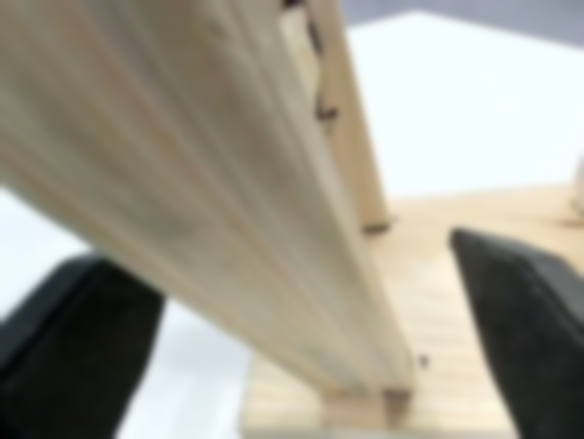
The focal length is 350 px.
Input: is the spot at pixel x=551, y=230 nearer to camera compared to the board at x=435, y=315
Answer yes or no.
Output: no
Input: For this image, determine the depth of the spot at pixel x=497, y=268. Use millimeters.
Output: about 75 millimeters
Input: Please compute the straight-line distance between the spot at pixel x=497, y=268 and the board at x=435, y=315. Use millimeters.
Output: about 94 millimeters
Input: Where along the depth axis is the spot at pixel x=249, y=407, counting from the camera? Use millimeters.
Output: about 147 millimeters
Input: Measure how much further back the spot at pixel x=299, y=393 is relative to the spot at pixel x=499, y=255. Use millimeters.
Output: about 72 millimeters
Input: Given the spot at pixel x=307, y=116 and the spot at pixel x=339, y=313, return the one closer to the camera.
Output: the spot at pixel x=307, y=116
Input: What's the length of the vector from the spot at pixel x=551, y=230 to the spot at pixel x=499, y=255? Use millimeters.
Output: about 152 millimeters
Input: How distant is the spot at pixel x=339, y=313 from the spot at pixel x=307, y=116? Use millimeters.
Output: about 49 millimeters
